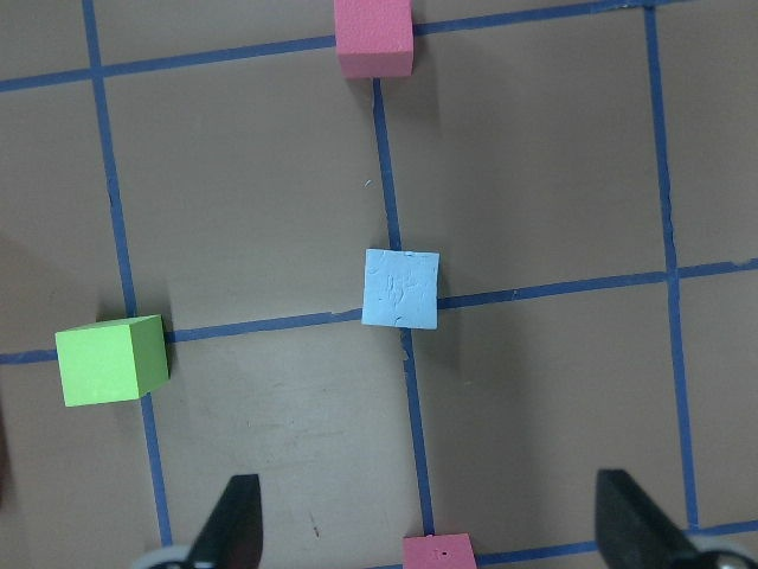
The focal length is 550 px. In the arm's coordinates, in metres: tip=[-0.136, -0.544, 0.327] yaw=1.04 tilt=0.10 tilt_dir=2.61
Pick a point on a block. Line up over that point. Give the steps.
Block: pixel (111, 360)
Spot straight below the gripper: (399, 345)
Error right in the picture ≈ -0.228 m
Error up in the picture ≈ -0.001 m
Picture right, in the arm's axes = (cos(yaw), sin(yaw)) = (cos(1.04), sin(1.04)) = (0.506, 0.862)
Picture up, in the arm's axes = (-sin(yaw), cos(yaw)) = (-0.862, 0.506)
Move = error right × picture right + error up × picture up = -0.228 × (0.506, 0.862) + (-0.001) × (-0.862, 0.506) = (-0.115, -0.197) m
New position = tip + move = (-0.136, -0.544) + (-0.115, -0.197) = (-0.251, -0.741) m
Distance to move = √((-0.115)² + (-0.197)²) = 0.228 m
Lined up before the move (within 0.02 m)? 0.228 ≥ 0.02, so no
